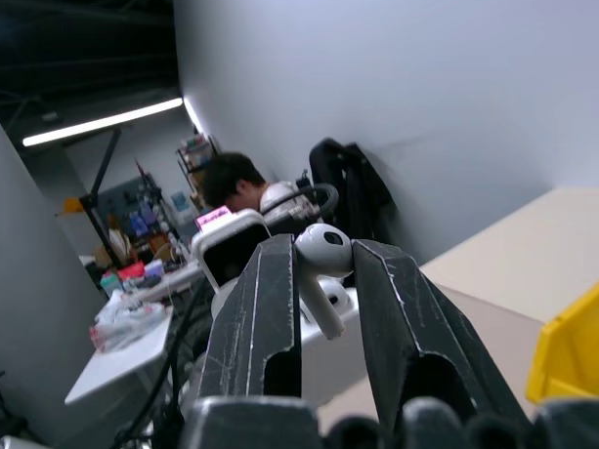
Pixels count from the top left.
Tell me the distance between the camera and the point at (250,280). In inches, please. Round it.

around 3 inches

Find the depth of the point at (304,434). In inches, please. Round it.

around 2 inches

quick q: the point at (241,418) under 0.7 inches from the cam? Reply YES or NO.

NO

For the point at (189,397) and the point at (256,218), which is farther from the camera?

the point at (189,397)

